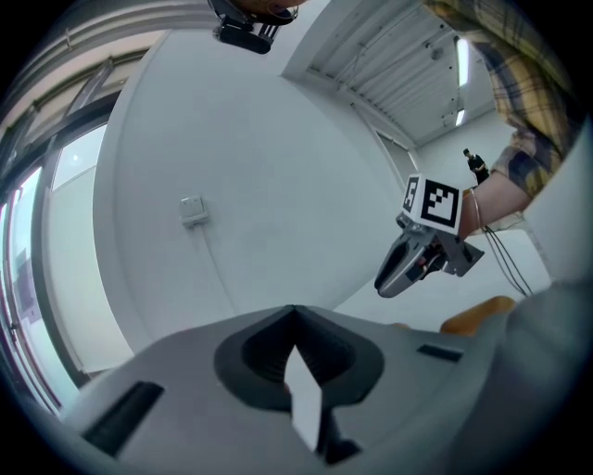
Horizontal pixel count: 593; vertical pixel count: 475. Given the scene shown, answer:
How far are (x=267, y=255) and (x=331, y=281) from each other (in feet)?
1.011

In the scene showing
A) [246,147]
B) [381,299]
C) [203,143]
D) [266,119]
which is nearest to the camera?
[381,299]

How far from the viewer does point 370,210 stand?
2.862 feet

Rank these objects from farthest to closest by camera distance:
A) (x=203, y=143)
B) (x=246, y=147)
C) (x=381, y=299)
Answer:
(x=246, y=147), (x=203, y=143), (x=381, y=299)

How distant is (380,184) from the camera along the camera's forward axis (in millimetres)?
1067

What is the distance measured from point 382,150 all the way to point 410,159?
334.2 centimetres

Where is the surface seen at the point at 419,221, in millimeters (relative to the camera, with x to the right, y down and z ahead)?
(149, -21, 134)

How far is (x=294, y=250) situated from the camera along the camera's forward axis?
54.2 centimetres

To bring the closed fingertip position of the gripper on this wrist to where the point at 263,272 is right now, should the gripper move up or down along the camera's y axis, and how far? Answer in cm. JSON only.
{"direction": "down", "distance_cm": 6.5}

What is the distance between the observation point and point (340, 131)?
37.76 inches

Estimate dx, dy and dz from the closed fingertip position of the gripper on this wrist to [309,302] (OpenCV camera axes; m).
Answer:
(0.053, 0.201, 0.409)

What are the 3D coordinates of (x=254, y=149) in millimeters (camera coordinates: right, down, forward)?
(-179, -396, 549)

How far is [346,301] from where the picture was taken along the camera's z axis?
0.480 metres

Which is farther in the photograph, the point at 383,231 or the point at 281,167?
the point at 383,231

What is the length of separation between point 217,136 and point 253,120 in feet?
0.771

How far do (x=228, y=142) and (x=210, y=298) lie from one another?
61.1 centimetres

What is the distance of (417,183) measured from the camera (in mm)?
142

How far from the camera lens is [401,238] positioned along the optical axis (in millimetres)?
213

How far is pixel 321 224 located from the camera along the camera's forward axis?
2.079ft

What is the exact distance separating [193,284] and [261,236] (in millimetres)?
277

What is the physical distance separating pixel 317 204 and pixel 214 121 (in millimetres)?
630

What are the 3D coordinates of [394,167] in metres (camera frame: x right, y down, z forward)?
(1.190, -0.849, 1.352)

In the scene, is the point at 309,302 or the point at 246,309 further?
the point at 309,302

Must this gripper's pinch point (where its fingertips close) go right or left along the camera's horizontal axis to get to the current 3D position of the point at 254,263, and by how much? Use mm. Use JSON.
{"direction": "left", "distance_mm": 146}

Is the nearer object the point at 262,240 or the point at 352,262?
the point at 262,240

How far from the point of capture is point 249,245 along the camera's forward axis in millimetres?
468

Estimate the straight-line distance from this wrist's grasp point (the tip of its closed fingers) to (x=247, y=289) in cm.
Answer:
38.1
